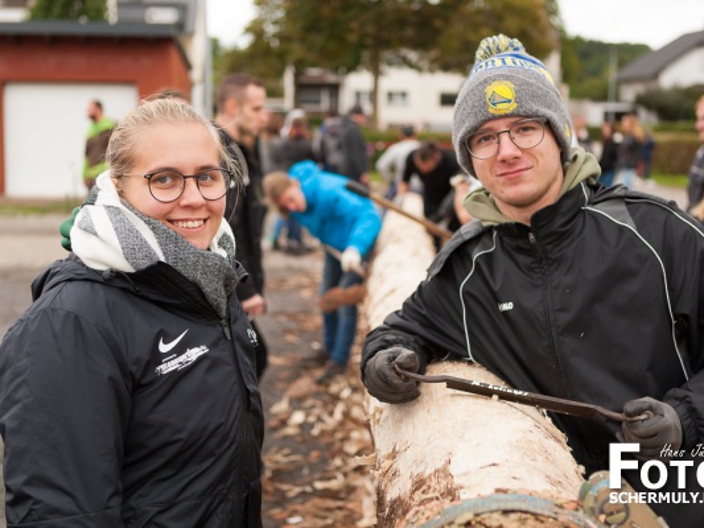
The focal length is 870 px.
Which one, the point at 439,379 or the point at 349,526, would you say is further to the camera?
the point at 349,526

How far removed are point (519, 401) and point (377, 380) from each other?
0.49 m

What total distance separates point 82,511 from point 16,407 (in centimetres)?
29

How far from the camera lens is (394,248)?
272 inches

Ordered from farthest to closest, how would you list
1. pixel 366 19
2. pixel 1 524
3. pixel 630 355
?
1. pixel 366 19
2. pixel 1 524
3. pixel 630 355

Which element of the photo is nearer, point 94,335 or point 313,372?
point 94,335

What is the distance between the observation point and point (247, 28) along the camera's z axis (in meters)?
47.5

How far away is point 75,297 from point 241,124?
365cm

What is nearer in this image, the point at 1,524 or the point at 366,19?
the point at 1,524

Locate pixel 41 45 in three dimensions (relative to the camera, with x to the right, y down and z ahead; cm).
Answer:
(-732, -516, 2054)

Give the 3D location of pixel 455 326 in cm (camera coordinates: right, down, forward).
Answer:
(35, 22, 298)

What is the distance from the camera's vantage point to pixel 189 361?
7.64ft

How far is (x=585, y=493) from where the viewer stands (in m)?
2.02

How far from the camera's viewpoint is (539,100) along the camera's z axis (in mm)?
2762

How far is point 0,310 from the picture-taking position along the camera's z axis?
359 inches

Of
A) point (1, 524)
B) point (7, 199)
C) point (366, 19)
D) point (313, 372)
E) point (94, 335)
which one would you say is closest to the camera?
point (94, 335)

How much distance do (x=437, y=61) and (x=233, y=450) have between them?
4196 centimetres

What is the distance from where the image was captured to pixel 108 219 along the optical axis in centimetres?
227

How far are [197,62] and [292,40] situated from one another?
5411mm

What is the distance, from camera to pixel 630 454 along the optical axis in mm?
2591

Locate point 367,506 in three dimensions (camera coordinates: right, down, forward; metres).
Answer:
(0.09, 1.34, 4.78)

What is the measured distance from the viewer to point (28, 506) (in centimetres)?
199

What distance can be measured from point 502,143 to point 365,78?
2426 inches
